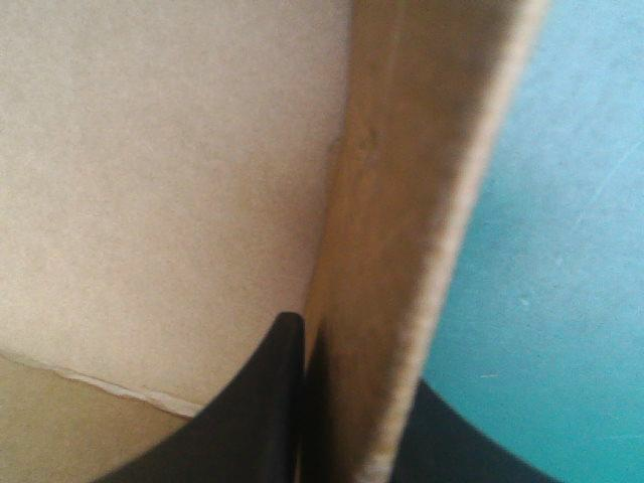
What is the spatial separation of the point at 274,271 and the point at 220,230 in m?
0.022

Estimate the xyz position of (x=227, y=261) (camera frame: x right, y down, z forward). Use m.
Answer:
(-0.031, 0.014, 0.167)

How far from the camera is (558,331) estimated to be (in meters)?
0.160

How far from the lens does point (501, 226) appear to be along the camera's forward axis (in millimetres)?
153

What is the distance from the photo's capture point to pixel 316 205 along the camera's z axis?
15.7 centimetres

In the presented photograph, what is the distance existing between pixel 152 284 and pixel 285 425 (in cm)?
10.9

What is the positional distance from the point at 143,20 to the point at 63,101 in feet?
0.124

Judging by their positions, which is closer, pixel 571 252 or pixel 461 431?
pixel 461 431

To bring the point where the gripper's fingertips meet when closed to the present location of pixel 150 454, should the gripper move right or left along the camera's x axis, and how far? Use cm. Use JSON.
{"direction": "left", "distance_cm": 2.3}

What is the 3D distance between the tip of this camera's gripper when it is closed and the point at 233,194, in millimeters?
62

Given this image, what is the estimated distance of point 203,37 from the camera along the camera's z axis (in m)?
0.147

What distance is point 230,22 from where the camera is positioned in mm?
145

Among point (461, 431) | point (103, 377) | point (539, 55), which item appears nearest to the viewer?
point (461, 431)

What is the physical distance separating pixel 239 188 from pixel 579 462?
149mm

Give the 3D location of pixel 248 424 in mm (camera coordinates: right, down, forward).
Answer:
(-11, 30, 73)

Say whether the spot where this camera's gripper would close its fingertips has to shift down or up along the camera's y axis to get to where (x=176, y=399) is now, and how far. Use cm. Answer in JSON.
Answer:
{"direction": "down", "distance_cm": 3.6}

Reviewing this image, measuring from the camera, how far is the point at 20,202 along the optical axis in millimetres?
173

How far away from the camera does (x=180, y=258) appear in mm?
170

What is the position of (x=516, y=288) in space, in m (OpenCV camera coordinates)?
(0.062, 0.022, 0.158)

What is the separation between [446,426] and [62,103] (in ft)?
0.488

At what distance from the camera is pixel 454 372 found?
17.0 cm

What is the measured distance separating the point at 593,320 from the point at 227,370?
123mm

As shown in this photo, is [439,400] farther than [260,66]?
No

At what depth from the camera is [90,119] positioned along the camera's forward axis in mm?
160

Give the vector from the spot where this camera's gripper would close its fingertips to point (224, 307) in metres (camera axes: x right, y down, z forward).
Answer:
(-0.035, -0.001, 0.050)

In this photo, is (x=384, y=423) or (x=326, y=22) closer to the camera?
(x=384, y=423)

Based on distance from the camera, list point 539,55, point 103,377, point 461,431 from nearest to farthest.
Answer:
point 461,431 → point 539,55 → point 103,377
